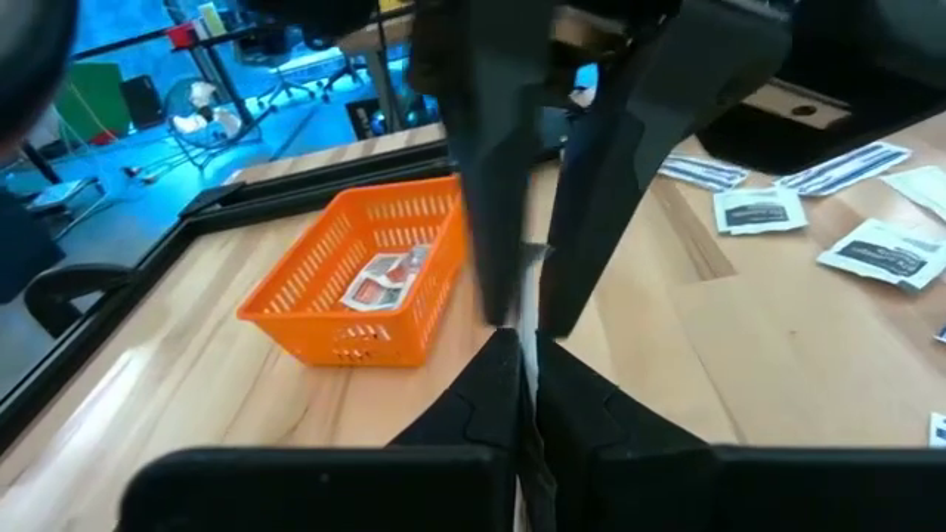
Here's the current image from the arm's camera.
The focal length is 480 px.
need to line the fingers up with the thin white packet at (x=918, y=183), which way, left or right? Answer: Right.
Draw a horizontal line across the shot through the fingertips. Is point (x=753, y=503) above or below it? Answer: Below.
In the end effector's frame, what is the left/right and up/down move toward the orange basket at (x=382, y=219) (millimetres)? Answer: 90 mm left and 42 mm down.
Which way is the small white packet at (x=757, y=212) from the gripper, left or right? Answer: Right.
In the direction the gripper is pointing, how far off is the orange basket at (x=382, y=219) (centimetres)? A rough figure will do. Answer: 30 cm.
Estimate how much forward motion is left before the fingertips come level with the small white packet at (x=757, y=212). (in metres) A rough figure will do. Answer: 0.24 m.
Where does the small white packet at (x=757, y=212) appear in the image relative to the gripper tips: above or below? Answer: Above.
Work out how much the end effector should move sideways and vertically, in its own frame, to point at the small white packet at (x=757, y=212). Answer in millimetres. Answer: 190 mm right and 21 mm down.
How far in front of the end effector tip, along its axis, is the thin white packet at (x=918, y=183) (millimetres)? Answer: 229 mm.
